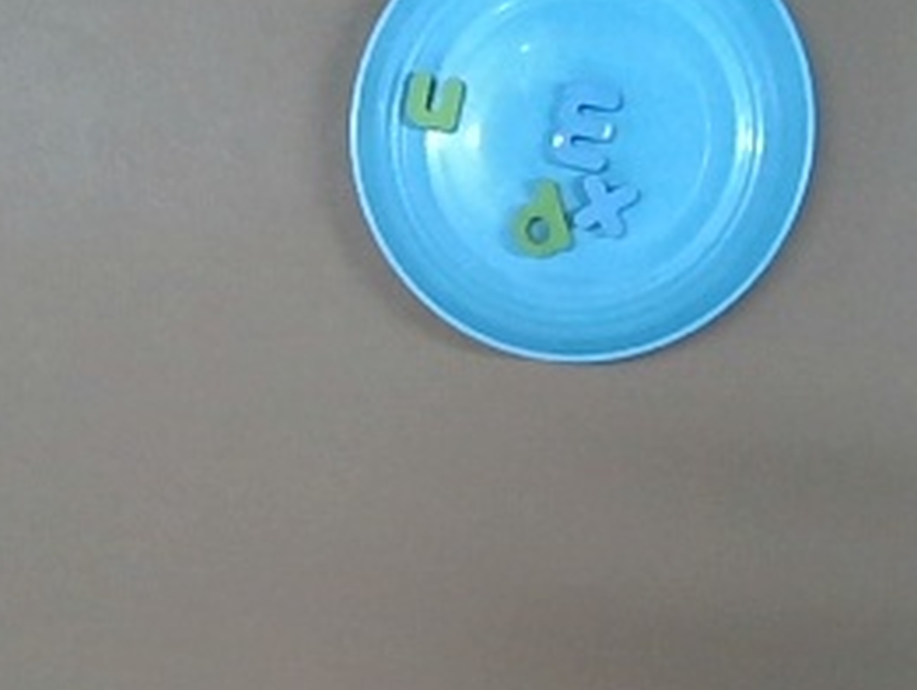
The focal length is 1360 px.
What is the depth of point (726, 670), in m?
0.643
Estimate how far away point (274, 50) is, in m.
0.614
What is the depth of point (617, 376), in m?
0.626
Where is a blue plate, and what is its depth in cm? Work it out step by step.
Location: (582, 99)
Edge pixels: (351, 126), (813, 126)
Apparent size = 813 − 351 = 462 px
True size ≈ 19.9 cm
Distance = focal length × true size ÷ apparent size = 1360 × 19.9 ÷ 462 = 58.6 cm
